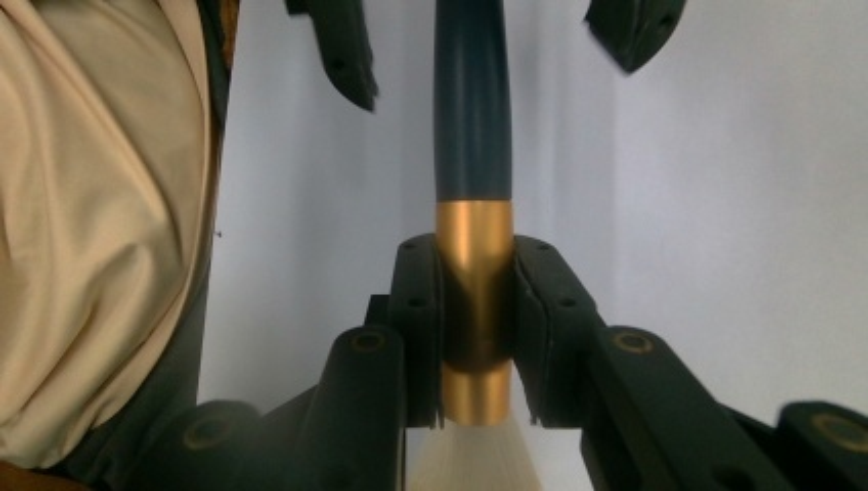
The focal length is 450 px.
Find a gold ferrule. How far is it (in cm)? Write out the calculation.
Location: (473, 221)
Edge pixels: (474, 201), (474, 424)
Size in the image = 424 - 201 = 223 px
Real size ≈ 4.6 cm
Distance from the camera = focal length × real size / size in the image = 450 × 4.6 / 223 = 9.3 cm
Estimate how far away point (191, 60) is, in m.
0.263
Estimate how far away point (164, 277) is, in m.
0.237
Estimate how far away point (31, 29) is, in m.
0.224
